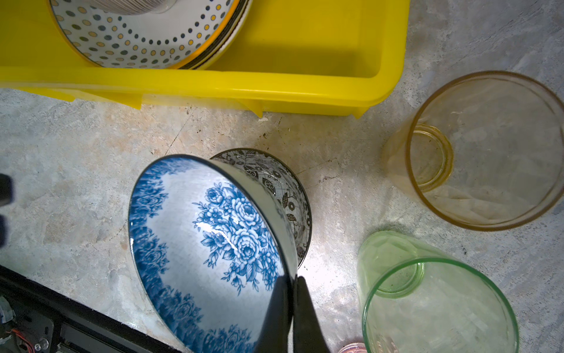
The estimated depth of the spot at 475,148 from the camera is 0.188 m.
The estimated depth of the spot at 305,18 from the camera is 0.209 m.
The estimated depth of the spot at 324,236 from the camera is 0.216 m.
